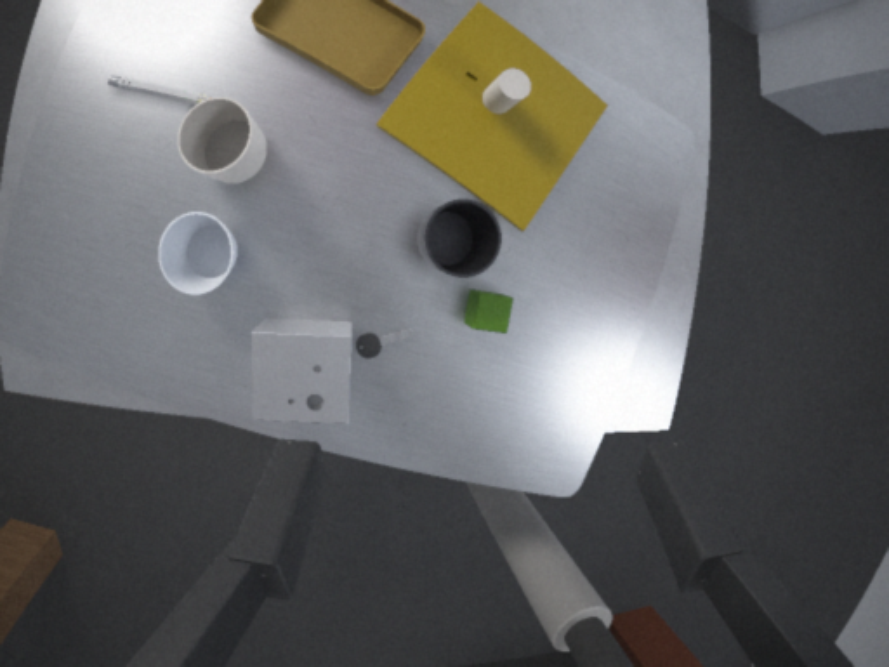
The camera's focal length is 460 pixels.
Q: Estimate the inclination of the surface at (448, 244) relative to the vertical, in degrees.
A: 90
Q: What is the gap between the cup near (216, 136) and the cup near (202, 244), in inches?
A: 1
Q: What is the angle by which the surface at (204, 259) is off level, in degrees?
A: 0
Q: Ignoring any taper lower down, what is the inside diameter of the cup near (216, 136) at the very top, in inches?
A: 2
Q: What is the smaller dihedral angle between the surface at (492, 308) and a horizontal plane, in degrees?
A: 0
